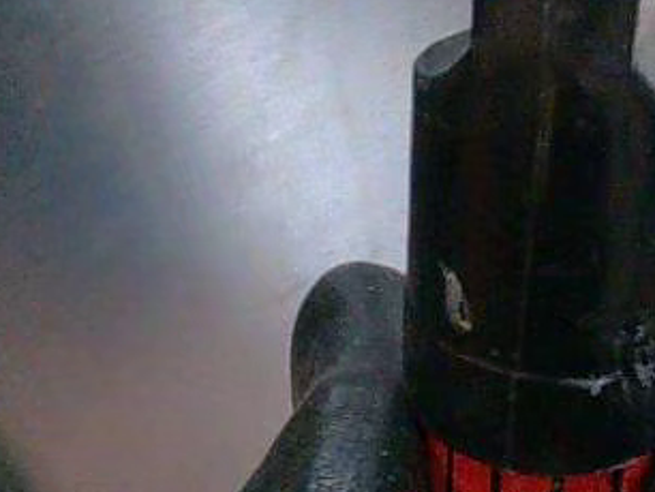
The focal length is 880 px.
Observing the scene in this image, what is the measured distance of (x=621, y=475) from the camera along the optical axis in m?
0.067

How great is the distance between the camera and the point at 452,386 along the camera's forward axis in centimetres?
6.7

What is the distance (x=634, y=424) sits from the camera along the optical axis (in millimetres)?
65

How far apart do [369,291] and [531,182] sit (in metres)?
0.037

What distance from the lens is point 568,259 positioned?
0.059 meters

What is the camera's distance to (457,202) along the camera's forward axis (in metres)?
0.062

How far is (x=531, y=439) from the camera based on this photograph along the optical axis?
0.065 m

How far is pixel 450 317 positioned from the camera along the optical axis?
65 mm

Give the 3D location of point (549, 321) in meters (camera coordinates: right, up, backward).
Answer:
(0.016, -0.005, -0.061)

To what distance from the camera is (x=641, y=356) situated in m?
0.062

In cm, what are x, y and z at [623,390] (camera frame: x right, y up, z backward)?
(2.2, -1.1, -6.3)

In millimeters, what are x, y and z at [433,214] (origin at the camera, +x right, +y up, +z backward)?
(8, 2, -64)

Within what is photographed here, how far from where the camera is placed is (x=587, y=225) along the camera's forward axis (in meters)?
0.058
